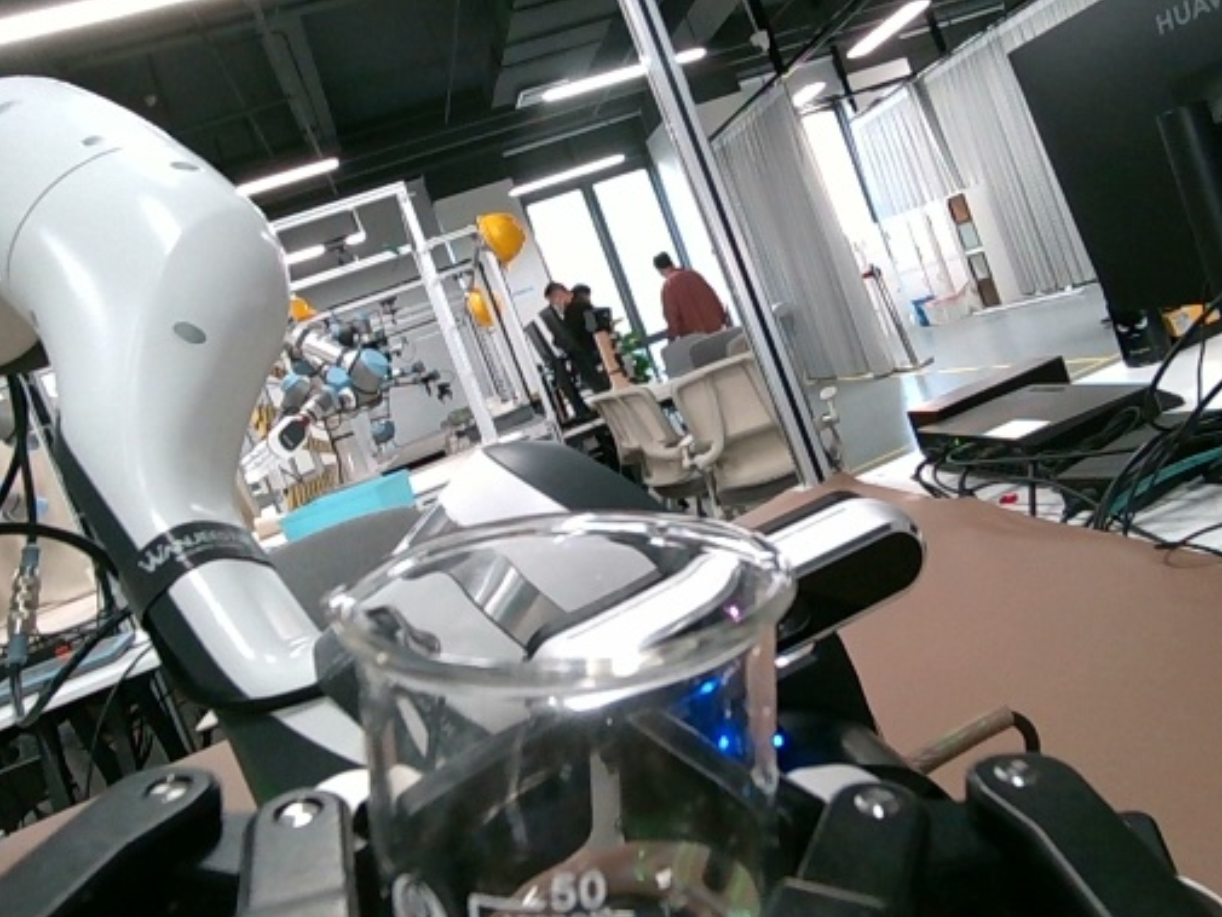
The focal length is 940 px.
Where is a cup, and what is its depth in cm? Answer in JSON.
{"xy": [567, 671], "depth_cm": 9.2}
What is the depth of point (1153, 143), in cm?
89.8
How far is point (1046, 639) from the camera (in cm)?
65.8
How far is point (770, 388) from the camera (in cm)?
135.2
